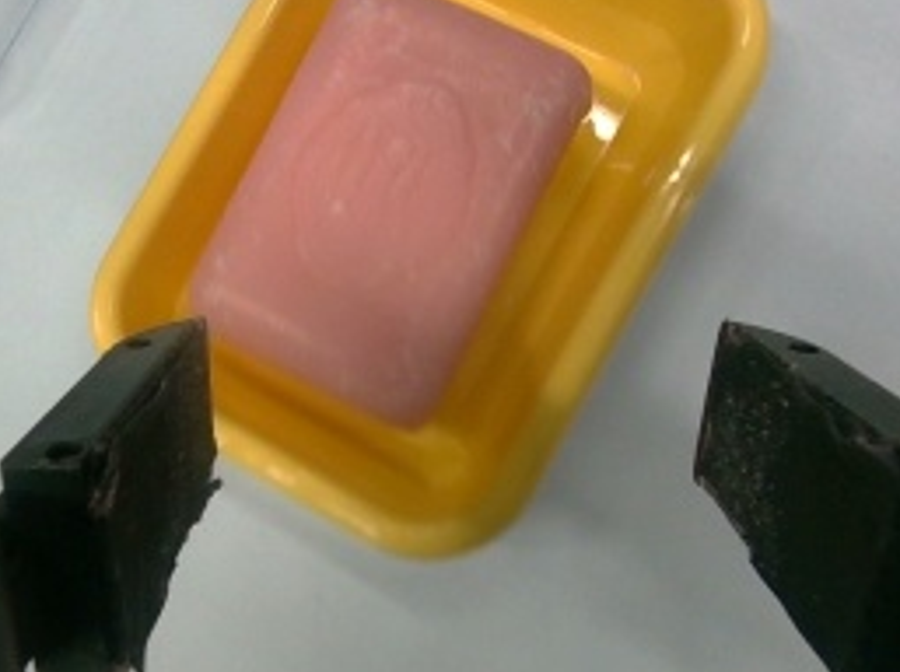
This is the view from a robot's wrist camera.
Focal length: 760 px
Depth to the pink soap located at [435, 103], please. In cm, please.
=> 13.7cm
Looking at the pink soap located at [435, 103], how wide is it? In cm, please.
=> 5.0cm
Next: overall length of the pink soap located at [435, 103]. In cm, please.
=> 7.4cm
